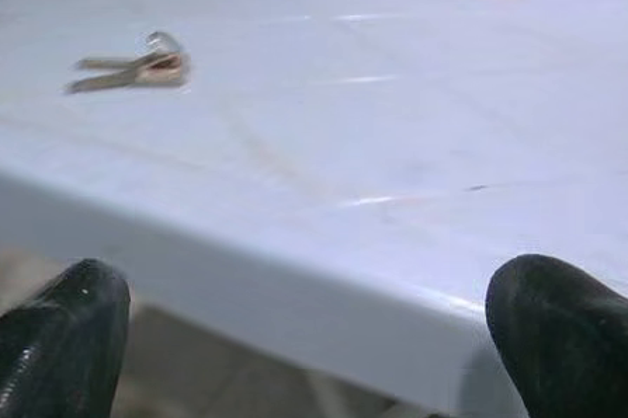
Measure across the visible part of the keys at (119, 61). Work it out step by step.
Actual size ≈ 5.3 cm
Edges: (79, 64), (187, 57)
Apparent size = √((187 - 79)² + (64 - 57)²) = 108 px
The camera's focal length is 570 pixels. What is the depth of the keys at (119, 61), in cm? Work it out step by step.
Depth = focal length × actual size / apparent size = 570 × 5.3 / 108 = 28.0 cm
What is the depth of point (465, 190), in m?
0.197
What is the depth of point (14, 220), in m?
0.214
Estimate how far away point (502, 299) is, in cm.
9.9
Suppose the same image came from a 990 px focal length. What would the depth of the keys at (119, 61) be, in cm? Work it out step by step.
Depth = focal length × actual size / apparent size = 990 × 5.3 / 108 = 48.6 cm
